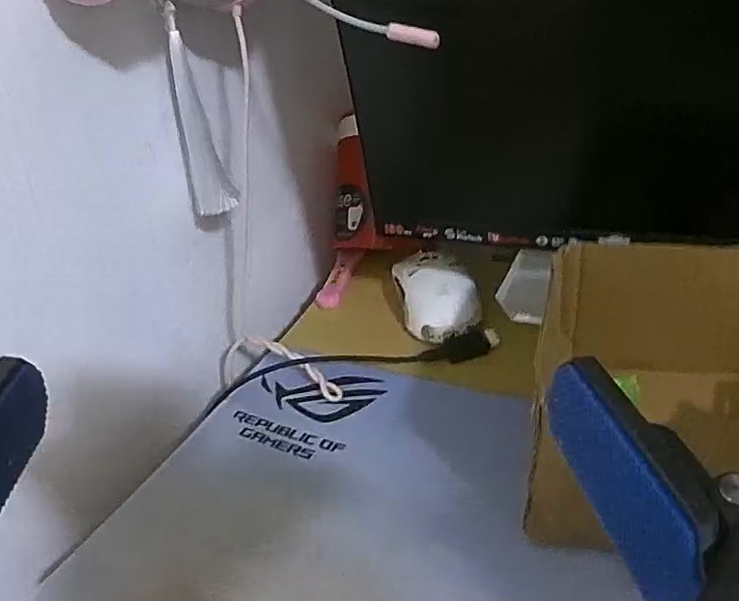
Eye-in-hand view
Operator: How much distance separates the camera from point (641, 549)?
[A] 164mm [B] 78mm
Robot: B
Operator: How much distance separates the camera from point (106, 456)?
[A] 205mm [B] 380mm [C] 111mm [D] 702mm
Robot: B
Operator: How much distance separates the camera from point (331, 375)?
[A] 449mm [B] 86mm [C] 259mm [D] 149mm
Robot: A
Operator: How much distance separates the camera from point (656, 144)?
[A] 165mm [B] 614mm [C] 85mm [D] 318mm
Robot: D
